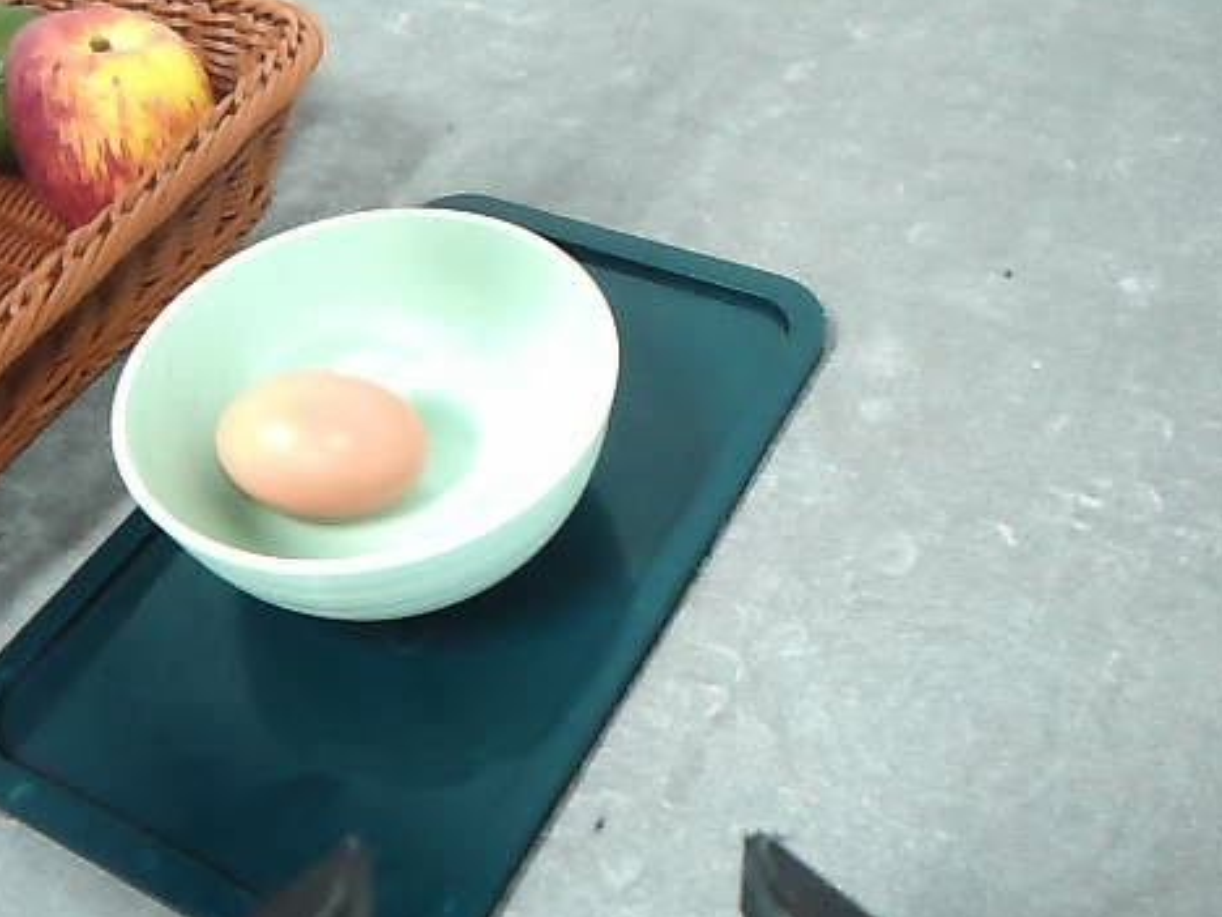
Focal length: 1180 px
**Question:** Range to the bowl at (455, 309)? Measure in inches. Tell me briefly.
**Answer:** Looking through the camera, the bowl at (455, 309) is about 13.9 inches away.

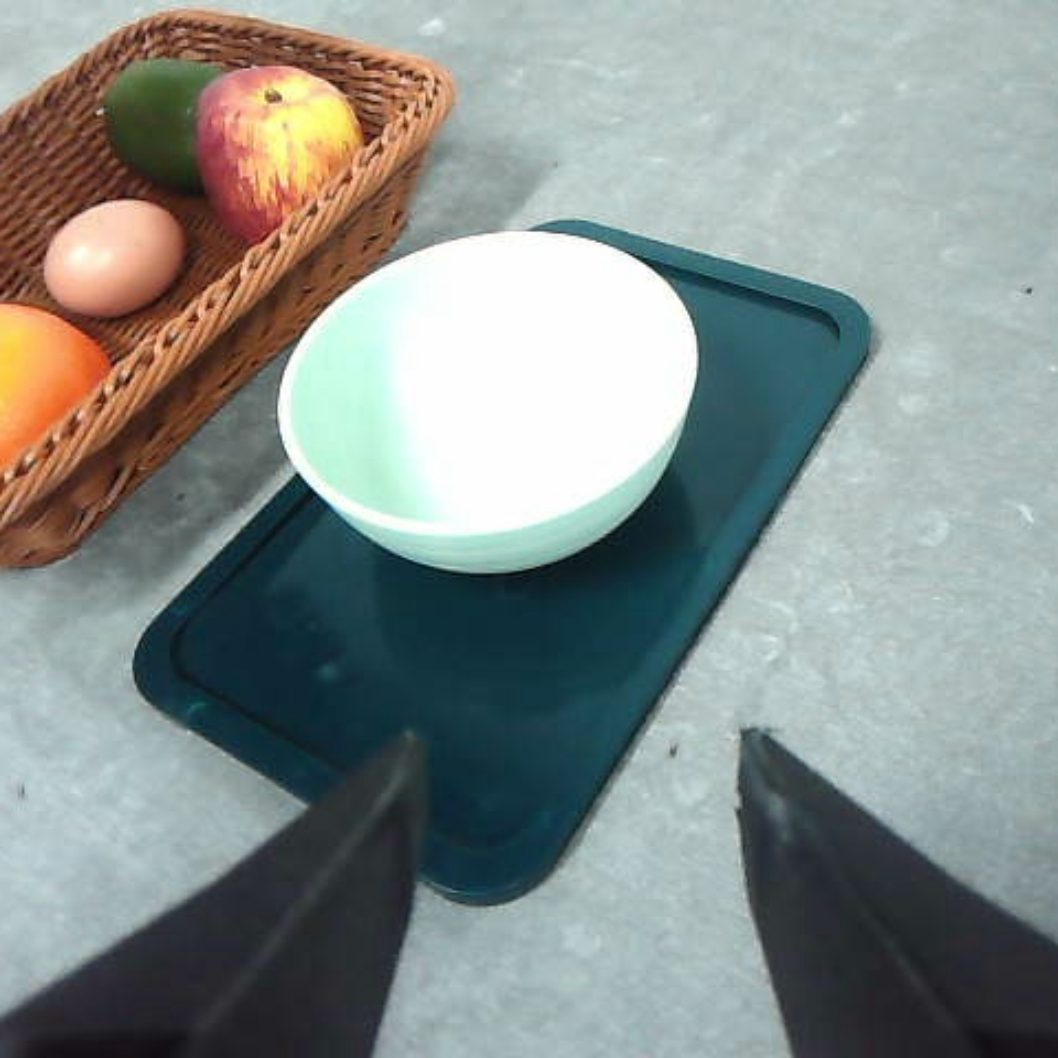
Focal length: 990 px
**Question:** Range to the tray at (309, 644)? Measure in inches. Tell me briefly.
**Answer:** Looking through the camera, the tray at (309, 644) is about 13.1 inches away.

